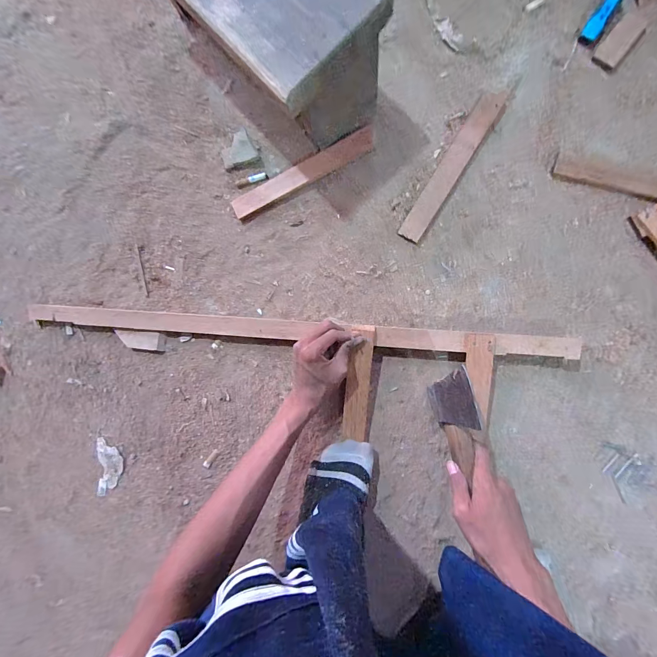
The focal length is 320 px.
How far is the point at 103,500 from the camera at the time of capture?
1.832 ft

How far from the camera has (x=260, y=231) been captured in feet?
1.794

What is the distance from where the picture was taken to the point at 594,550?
1.552ft

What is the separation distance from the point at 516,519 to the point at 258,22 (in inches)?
26.76

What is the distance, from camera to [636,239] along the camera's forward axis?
47.1 centimetres

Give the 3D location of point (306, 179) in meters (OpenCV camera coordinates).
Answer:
(-0.036, -0.243, 0.528)

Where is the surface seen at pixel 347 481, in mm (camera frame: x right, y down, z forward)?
(27, 222, 471)

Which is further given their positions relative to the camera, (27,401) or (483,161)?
(27,401)

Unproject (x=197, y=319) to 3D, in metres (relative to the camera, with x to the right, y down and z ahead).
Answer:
(-0.218, -0.014, 0.538)

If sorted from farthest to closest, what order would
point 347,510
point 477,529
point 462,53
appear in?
point 462,53, point 347,510, point 477,529

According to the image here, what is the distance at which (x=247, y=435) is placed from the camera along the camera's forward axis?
1.764ft

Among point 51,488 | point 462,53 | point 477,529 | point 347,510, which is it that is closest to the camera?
point 477,529

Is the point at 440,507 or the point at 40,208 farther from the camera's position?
the point at 40,208

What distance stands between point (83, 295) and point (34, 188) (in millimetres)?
226

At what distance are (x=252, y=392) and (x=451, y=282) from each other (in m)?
0.366

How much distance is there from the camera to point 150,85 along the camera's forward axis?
577mm

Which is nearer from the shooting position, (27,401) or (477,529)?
(477,529)

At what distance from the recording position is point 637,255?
0.471m

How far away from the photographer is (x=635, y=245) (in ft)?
1.552

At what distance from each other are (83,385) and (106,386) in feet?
0.142

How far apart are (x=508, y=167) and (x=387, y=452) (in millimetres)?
478

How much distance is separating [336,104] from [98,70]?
18.03 inches

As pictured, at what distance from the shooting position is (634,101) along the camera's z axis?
47.6 cm
